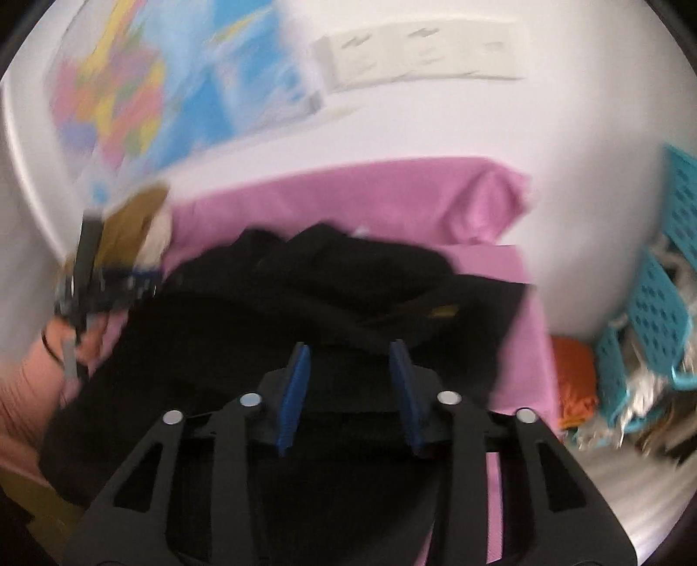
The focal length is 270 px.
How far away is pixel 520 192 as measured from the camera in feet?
1.015

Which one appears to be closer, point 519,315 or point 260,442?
point 260,442

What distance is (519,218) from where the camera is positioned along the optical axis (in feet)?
1.069

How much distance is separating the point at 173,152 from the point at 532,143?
23.34 inches

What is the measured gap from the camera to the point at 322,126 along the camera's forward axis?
324mm

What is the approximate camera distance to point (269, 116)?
0.319 m

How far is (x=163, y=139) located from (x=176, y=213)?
15.7 centimetres

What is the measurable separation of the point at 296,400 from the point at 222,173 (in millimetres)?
431

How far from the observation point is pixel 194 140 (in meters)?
0.353

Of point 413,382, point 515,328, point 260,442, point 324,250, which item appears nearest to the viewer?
point 260,442

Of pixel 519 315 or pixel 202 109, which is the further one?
pixel 202 109

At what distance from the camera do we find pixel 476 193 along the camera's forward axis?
0.329 meters

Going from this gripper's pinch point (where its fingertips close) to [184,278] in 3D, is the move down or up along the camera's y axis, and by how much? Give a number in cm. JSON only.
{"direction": "up", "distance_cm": 4.0}

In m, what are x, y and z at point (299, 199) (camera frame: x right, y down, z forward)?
(-0.073, -0.128, 0.393)

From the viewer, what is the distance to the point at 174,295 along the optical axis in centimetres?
22.2

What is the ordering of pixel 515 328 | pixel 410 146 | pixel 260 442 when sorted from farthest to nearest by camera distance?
pixel 410 146, pixel 515 328, pixel 260 442

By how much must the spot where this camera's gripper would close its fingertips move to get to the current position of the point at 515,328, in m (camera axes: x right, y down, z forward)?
(0.138, 0.002, 0.057)

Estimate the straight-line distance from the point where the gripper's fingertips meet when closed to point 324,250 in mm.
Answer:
161

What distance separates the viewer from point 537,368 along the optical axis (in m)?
0.154

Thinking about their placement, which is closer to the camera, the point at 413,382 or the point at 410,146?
the point at 413,382

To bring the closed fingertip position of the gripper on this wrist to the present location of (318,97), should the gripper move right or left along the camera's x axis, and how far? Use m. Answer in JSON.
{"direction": "left", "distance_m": 0.039}

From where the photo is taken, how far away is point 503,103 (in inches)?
9.74

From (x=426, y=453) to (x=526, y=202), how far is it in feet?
1.256

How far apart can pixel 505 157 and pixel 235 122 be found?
40.0 cm

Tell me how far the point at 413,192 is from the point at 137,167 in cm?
56.3

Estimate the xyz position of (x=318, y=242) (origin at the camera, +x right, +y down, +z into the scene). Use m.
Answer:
(-0.030, -0.042, 0.281)

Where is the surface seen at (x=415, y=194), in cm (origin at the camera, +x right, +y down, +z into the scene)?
(9.7, -12.4, 35.5)
